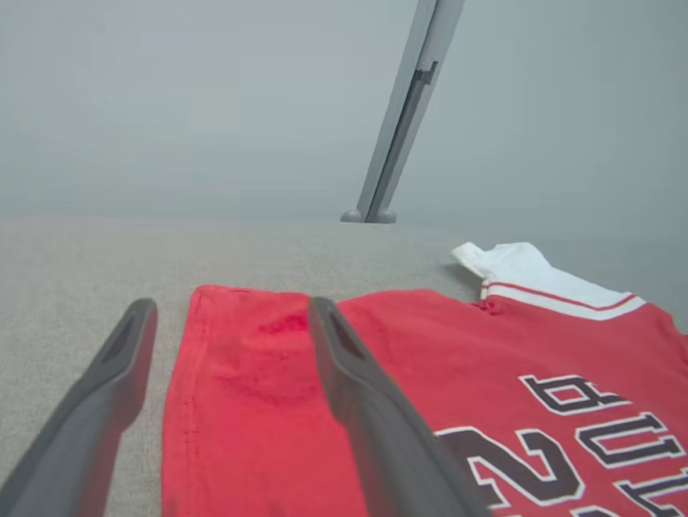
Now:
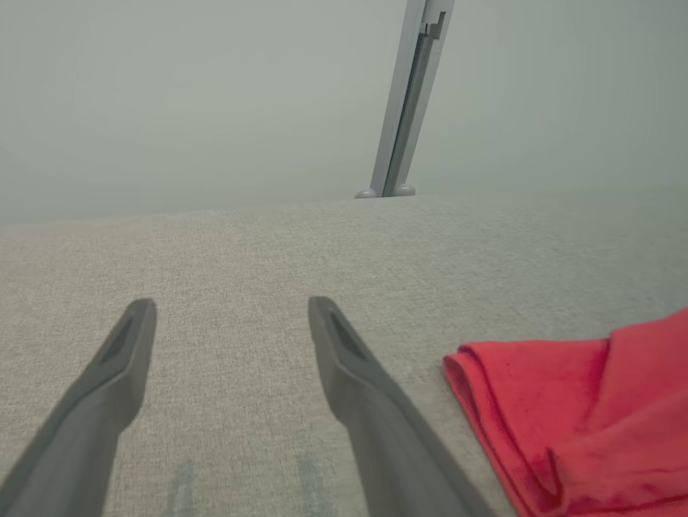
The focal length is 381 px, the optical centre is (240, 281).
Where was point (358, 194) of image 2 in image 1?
[344, 215]
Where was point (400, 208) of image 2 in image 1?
[375, 235]
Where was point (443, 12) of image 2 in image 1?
[435, 62]
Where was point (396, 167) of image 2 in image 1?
[381, 193]
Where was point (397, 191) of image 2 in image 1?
[380, 214]
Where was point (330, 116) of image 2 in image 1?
[326, 141]
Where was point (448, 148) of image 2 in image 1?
[430, 180]
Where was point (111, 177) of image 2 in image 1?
[121, 175]
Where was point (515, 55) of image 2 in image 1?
[496, 104]
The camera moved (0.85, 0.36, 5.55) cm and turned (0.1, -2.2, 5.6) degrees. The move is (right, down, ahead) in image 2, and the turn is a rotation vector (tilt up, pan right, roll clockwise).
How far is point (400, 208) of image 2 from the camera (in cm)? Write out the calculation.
Same point in image 1: (375, 235)
Lens distortion: small
With the camera's turn undone = (375, 235) rotated by (-0.1, 2.2, -5.6) degrees = (386, 221)
Shift in x = 386 − 400 = -14 px
Pixels from centre = 386 − 240 = 146 px
Depth = (focal length × move right − pixels from centre × move ahead) / shift = (381 × 0.85 − 146 × 5.55) / (-14) = (323.85 − 810.3) / (-14) = -486.45 / (-14) = 34.7 cm
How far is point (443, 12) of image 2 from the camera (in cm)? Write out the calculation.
Same point in image 1: (435, 62)
Lens distortion: too large to triangulate
Estimated depth ≈ 52.5 cm
